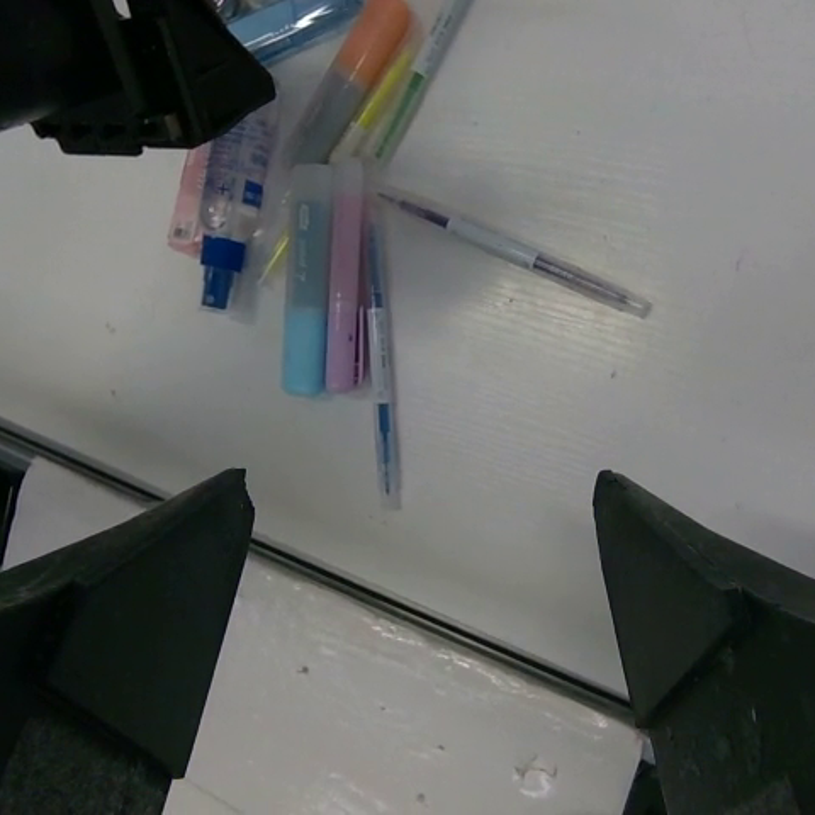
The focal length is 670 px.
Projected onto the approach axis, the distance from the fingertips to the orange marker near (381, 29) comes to 27.0 cm.
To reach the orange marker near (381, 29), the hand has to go left.
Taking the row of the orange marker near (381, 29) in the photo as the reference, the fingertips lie below it.
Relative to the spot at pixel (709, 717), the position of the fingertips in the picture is higher.
